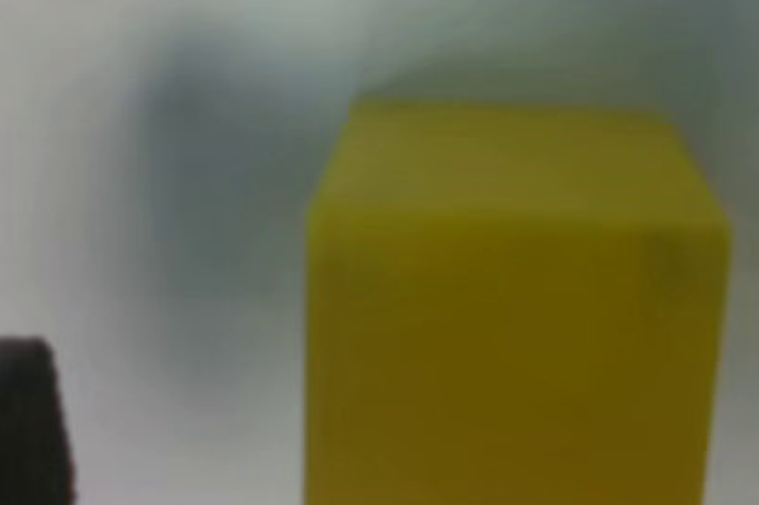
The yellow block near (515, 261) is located 2 cm from the end effector's fingertips.
